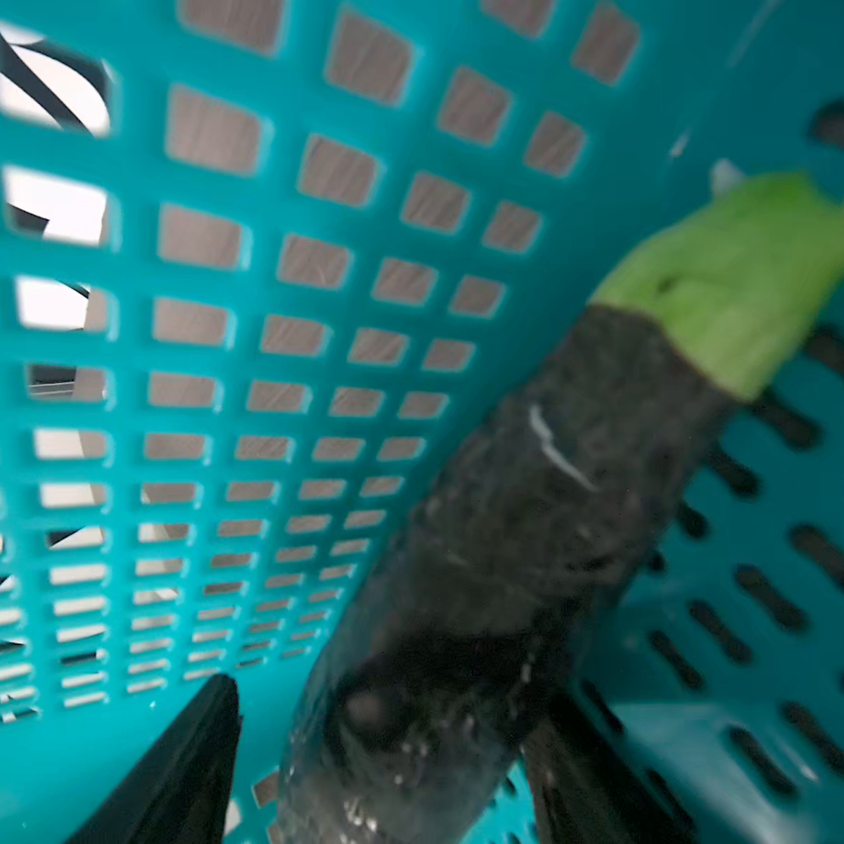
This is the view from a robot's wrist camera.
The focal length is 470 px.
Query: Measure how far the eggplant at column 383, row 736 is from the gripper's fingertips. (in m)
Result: About 0.028m.
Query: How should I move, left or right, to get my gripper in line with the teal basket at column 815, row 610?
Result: Right.
